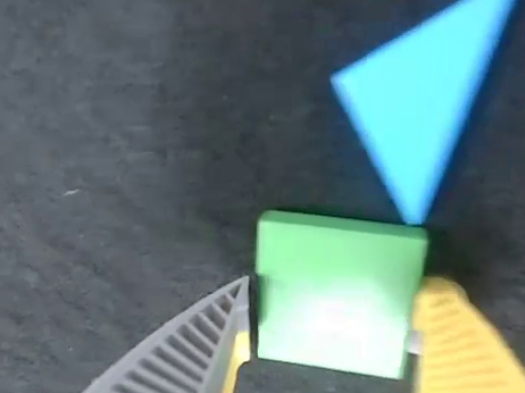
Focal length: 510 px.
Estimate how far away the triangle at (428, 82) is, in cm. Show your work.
True span ≈ 2.4 cm
Edges: (365, 56), (474, 102)
Span in pixels = √((474 − 365)² + (102 − 56)²) = 118 px
Depth = focal length × true span ÷ span in pixels = 510 × 2.4 ÷ 118 = 10.4 cm
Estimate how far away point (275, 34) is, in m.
0.106
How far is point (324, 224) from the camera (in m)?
0.116
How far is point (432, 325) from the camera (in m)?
0.105
